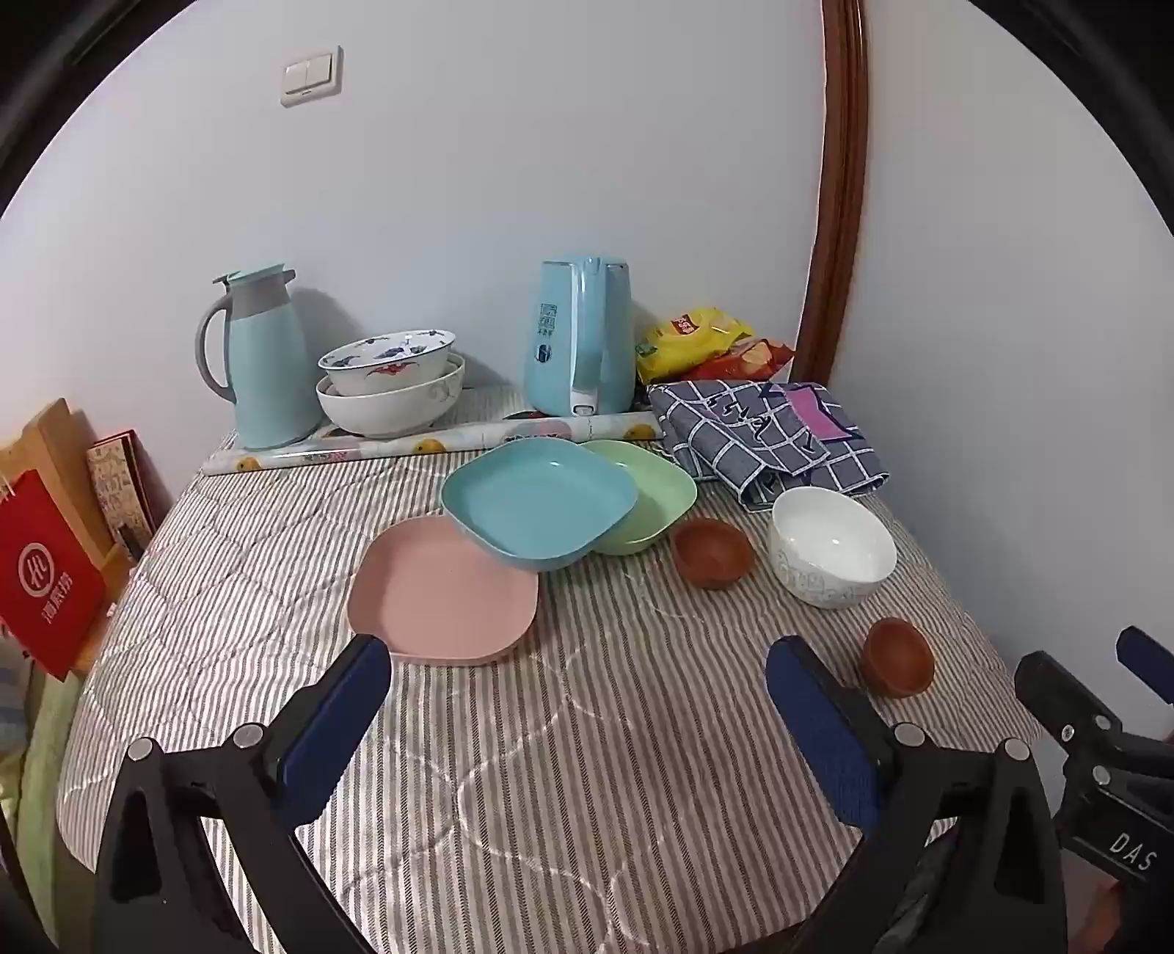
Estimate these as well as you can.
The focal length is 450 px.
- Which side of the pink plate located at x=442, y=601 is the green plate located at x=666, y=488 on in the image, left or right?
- Right
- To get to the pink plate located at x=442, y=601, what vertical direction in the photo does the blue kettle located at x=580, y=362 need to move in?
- Down
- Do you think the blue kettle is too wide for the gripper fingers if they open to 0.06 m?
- Yep
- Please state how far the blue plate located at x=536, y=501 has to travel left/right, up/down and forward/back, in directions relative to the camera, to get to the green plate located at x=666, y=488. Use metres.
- Right by 0.125 m, up by 0.015 m and forward by 0.064 m
